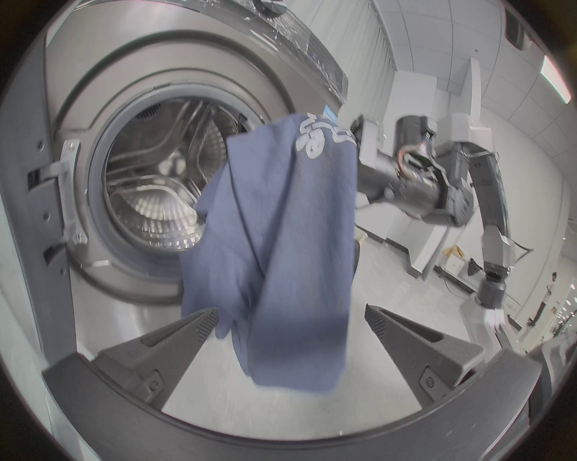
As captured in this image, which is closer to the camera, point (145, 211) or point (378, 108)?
point (145, 211)

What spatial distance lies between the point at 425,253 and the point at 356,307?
1.233 m

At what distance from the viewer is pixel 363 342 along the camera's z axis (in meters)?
0.545

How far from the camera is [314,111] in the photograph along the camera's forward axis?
0.285 metres

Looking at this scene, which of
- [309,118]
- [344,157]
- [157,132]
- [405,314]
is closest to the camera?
[344,157]

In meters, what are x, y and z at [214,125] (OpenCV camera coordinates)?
(-0.237, -0.336, 0.416)

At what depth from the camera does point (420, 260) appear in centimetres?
136.1

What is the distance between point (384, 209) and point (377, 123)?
2.383 meters

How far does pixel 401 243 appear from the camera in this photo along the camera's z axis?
2189 millimetres

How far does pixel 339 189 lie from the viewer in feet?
0.357

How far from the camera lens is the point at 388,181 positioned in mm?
146

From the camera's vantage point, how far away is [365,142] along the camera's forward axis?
114 mm

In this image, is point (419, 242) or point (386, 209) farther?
point (386, 209)

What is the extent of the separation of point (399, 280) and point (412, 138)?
1.560m

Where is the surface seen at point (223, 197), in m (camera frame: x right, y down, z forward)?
(-0.060, -0.030, 0.138)

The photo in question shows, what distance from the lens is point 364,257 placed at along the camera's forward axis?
145.4 centimetres

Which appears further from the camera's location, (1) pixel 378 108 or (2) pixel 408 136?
(1) pixel 378 108

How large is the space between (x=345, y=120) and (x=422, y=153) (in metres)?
1.461

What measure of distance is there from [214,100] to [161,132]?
0.954ft

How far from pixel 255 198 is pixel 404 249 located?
281.8 cm

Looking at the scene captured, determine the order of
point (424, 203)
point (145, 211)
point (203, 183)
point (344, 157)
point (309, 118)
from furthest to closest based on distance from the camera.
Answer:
point (203, 183) → point (145, 211) → point (424, 203) → point (309, 118) → point (344, 157)

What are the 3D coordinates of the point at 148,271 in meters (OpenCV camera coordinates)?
(-0.232, 0.070, 0.200)

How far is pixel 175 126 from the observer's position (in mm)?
326
